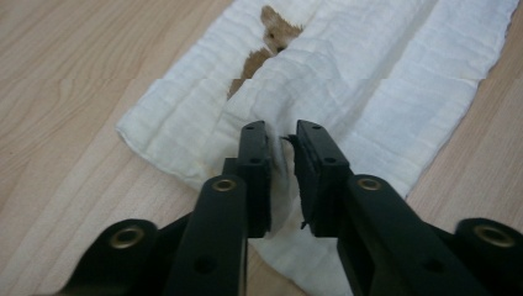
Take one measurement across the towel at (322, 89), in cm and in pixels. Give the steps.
Physical size ≈ 13.9 cm
Endpoints: (214, 21), (432, 159)
Apparent size = √((432 - 214)² + (159 - 21)²) = 258 px
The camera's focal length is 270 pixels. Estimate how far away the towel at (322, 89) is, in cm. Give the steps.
Depth = focal length × physical size / apparent size = 270 × 13.9 / 258 = 14.5 cm
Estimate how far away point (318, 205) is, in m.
0.080
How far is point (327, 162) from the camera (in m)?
0.079
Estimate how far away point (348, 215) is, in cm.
7.4
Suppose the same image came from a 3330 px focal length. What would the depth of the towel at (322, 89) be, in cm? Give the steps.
Depth = focal length × physical size / apparent size = 3330 × 13.9 / 258 = 179.4 cm
